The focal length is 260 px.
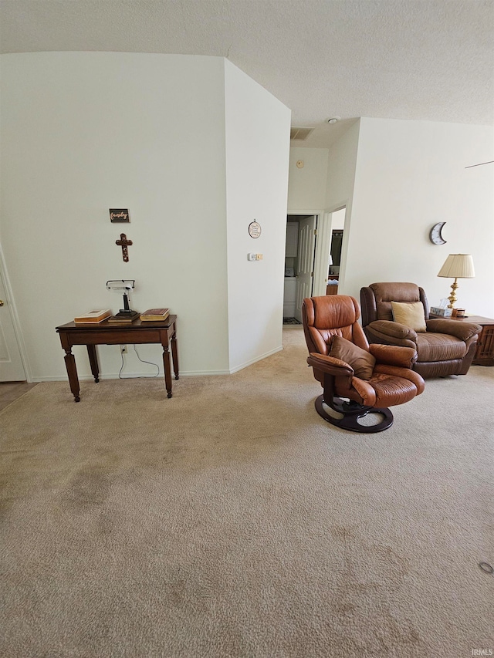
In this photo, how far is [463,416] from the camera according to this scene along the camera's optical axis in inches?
91.0

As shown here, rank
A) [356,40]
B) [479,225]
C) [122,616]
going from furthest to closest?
[479,225] > [356,40] > [122,616]

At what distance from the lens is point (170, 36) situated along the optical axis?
2.13 m

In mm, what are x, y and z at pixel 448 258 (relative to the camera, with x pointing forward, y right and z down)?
(3480, 2663, -937)

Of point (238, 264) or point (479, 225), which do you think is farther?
point (479, 225)

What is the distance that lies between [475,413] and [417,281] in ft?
7.20

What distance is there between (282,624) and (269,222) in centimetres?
330

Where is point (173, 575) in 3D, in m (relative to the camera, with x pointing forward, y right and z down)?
(1.16, -0.32, 1.08)

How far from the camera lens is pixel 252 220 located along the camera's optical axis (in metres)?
2.99

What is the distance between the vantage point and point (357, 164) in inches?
138

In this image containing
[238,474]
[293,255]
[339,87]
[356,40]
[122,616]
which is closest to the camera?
[122,616]

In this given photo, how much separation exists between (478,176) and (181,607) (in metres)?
5.45

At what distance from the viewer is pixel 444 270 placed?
11.4ft

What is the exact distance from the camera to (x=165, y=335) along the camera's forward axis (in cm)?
240

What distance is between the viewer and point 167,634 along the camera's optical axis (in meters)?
0.97

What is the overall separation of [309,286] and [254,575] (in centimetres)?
444

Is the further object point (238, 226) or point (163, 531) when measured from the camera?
point (238, 226)

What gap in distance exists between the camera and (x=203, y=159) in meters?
2.55

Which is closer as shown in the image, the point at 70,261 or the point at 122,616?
the point at 122,616

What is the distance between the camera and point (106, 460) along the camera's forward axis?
5.92ft

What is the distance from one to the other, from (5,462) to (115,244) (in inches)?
77.5

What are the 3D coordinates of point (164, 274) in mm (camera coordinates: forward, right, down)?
(2754, -858, -572)

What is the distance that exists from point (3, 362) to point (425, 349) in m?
4.47
